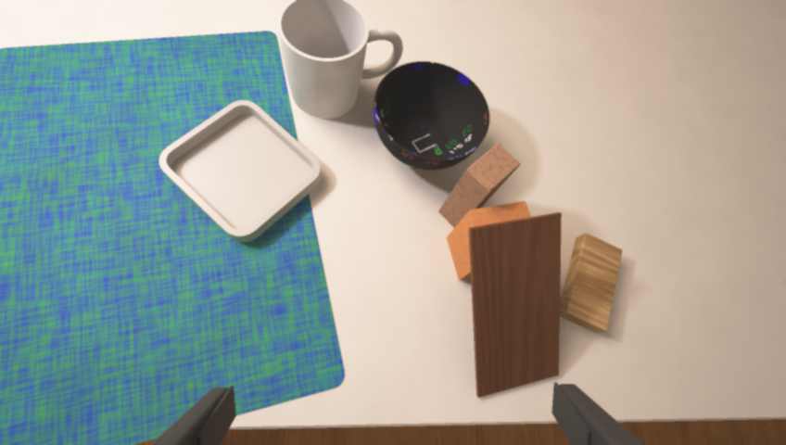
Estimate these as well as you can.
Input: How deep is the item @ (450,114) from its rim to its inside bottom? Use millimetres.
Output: 52
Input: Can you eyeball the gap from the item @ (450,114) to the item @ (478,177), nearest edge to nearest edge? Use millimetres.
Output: 14
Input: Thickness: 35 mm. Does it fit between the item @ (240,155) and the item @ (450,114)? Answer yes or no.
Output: Yes.
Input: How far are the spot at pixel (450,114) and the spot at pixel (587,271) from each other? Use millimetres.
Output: 205
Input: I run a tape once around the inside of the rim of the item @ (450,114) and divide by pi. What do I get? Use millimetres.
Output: 106
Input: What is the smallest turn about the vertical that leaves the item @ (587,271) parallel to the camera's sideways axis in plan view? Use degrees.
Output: 66
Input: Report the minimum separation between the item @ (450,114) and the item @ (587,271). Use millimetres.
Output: 137
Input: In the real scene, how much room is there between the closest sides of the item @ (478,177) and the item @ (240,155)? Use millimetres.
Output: 119
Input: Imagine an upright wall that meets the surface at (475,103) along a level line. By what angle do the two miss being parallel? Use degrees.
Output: 10
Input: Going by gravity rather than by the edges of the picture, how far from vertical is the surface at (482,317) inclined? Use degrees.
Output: 55
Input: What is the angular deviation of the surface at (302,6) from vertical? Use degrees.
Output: 0
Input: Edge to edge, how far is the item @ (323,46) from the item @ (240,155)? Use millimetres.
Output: 34
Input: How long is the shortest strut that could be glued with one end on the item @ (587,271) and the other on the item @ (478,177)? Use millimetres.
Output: 101
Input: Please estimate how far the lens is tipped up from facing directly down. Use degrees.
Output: 23
